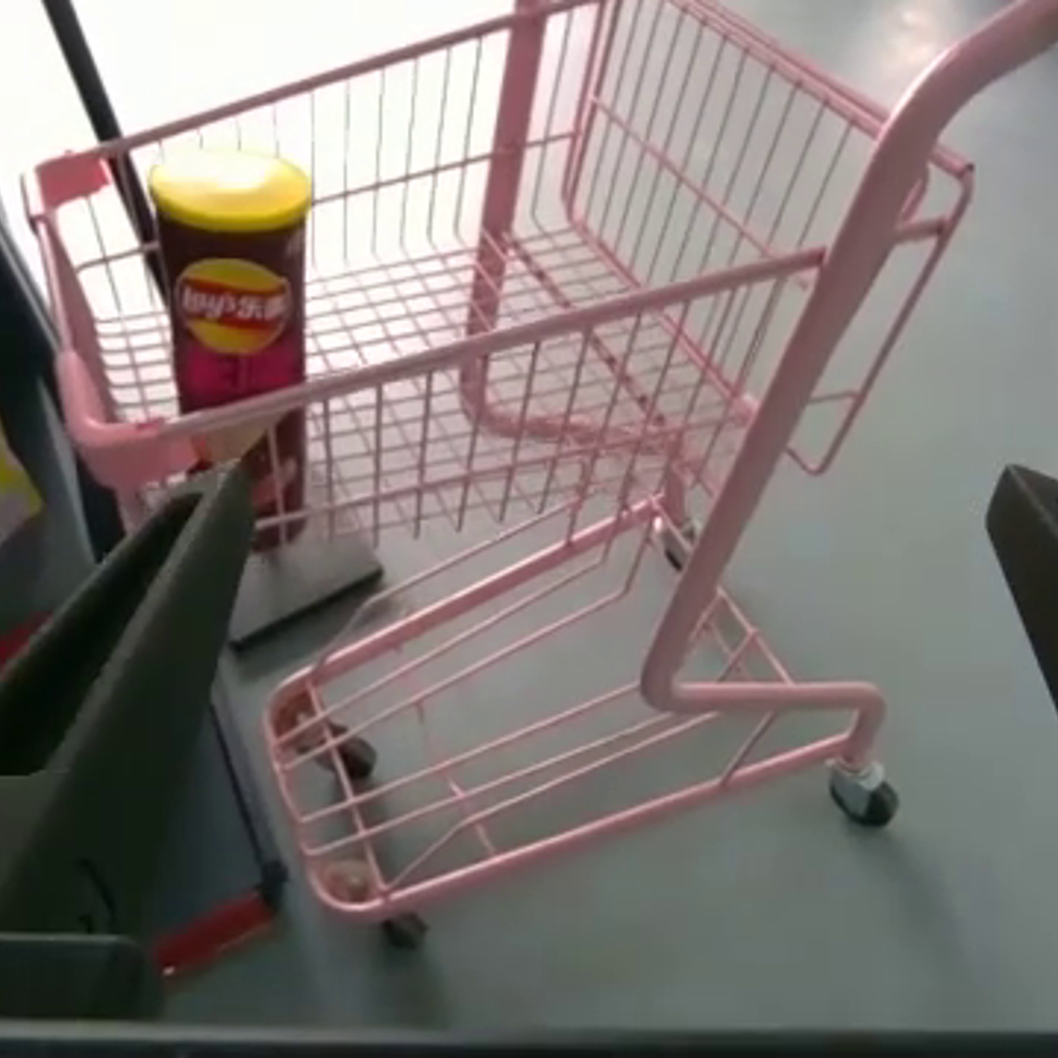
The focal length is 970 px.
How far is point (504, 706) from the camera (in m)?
1.185
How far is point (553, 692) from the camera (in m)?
1.201
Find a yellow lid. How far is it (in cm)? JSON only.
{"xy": [216, 189], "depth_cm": 40.8}
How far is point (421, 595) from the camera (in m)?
1.325
